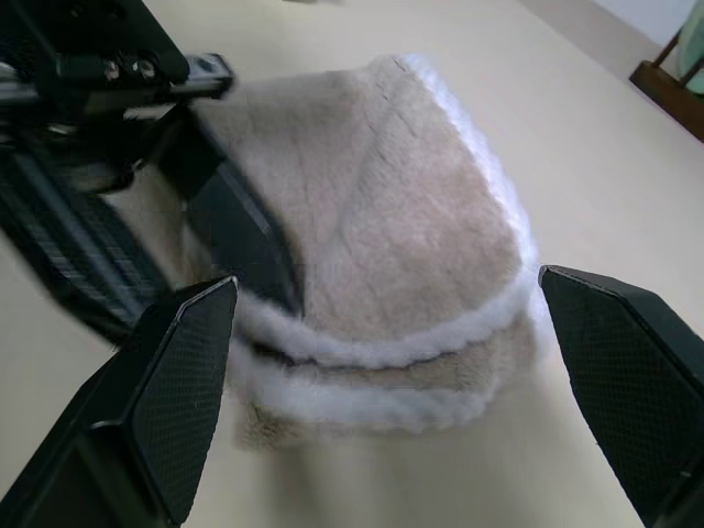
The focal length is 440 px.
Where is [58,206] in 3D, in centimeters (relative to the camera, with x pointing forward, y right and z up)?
(9.3, -6.2, 1.2)

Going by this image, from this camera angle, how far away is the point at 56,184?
0.313 ft

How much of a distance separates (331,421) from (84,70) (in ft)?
0.38

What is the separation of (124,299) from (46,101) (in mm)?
50

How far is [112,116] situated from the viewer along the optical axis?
0.374 ft

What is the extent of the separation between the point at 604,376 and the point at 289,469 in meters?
0.09

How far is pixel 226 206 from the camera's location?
14.3 cm

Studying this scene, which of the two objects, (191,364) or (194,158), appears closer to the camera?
(191,364)

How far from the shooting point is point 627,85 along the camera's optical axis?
437 millimetres

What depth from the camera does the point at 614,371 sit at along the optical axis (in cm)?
7.5

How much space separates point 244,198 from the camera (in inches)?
5.69

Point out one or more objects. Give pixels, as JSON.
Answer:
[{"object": "towel", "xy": [374, 231]}]

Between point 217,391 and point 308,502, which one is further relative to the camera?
point 308,502

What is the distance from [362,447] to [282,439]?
2.6 cm

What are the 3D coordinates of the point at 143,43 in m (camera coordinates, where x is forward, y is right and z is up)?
(0.115, -0.054, 0.059)

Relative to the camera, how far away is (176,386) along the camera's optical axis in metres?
0.07

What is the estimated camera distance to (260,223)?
142 mm
